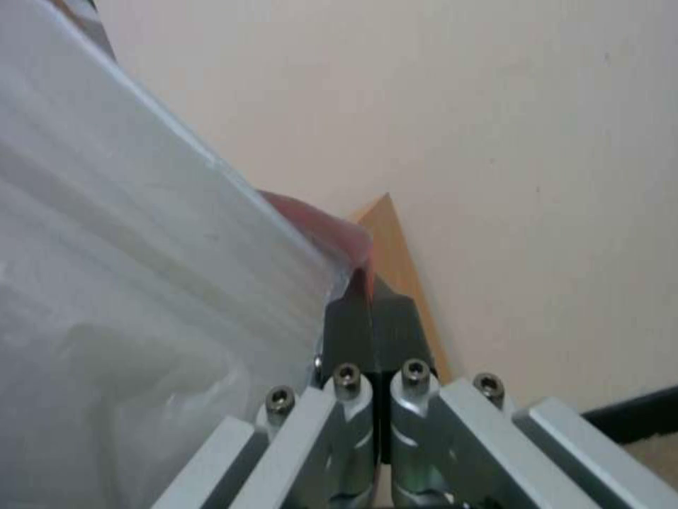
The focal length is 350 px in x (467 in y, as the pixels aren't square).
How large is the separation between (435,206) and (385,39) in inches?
8.36

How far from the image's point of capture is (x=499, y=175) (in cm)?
52.4

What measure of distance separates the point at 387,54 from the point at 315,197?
0.21m

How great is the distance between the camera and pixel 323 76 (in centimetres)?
57.3

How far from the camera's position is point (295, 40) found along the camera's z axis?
575 mm

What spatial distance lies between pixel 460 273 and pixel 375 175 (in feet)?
0.61

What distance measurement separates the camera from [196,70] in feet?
2.08

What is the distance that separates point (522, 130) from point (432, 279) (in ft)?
0.71

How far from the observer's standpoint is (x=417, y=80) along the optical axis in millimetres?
533

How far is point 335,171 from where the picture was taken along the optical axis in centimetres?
59.3

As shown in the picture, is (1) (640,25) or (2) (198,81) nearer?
(1) (640,25)

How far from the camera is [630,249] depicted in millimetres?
493

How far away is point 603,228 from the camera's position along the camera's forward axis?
0.50 metres

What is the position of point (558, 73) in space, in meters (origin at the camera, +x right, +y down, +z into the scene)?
(0.310, -0.192, 0.481)

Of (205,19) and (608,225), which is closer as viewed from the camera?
(608,225)

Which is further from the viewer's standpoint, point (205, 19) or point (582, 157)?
point (205, 19)

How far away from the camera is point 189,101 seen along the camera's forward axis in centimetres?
65.0

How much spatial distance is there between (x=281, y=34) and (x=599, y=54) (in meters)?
0.47

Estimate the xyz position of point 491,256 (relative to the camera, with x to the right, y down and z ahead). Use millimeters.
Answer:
(243, 3, 548)

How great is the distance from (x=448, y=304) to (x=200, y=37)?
56.4 centimetres

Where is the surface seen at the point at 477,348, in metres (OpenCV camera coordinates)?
(0.233, 0.119, 0.579)
